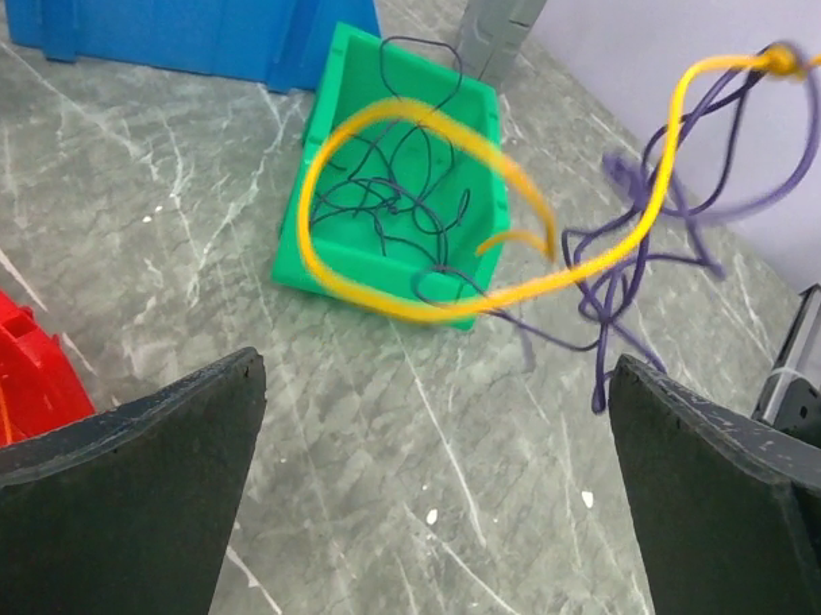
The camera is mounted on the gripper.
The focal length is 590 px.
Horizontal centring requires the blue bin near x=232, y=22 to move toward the right.
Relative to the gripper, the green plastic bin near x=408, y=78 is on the left.
